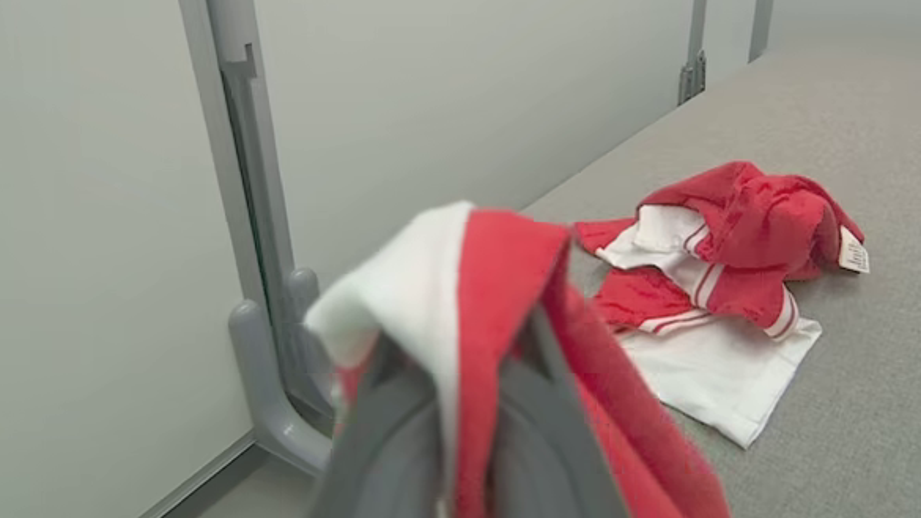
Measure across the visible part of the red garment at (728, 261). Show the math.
Actual size ≈ 10.6 cm
Edge pixels: (727, 316), (731, 163)
Size in pixels = √((731 - 727)² + (316 - 163)²) = 153 px
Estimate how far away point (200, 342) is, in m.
0.776
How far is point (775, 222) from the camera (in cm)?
47.3
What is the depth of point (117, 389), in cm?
70.8
